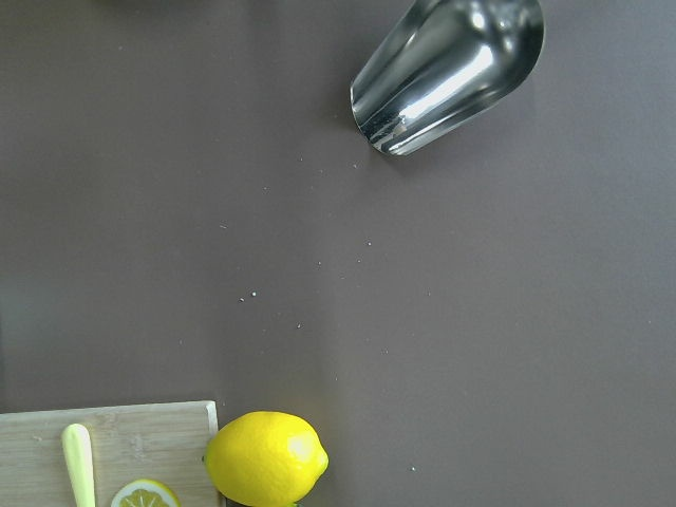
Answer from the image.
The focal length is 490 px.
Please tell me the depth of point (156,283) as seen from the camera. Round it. 0.41 m
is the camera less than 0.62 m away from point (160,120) Yes
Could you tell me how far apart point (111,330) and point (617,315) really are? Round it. 0.41 m
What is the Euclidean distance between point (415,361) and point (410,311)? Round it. 0.04 m
